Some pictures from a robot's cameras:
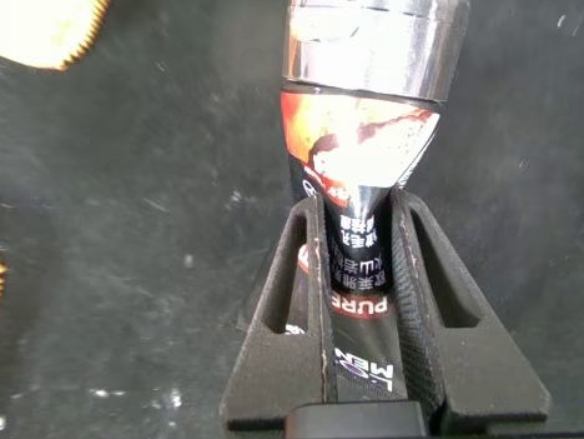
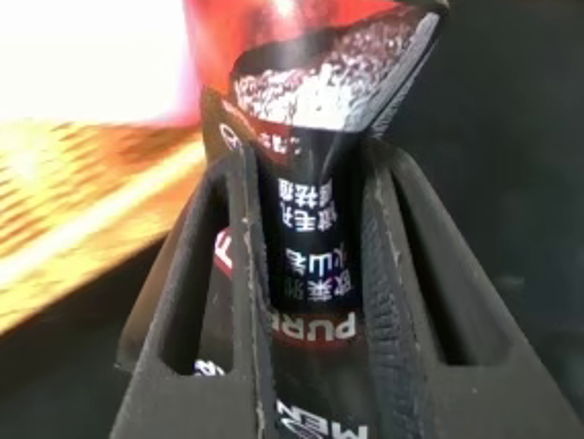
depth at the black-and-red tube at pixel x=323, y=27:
0.091 m
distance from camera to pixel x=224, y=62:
0.098 m
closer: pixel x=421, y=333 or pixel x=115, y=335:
Pixel x=421, y=333
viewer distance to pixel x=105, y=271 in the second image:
0.263 m
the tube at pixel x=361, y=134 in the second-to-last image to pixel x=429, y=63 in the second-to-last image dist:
0.022 m
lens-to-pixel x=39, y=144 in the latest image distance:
0.263 m
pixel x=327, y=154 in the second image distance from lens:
0.099 m
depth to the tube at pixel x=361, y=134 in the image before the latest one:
0.093 m
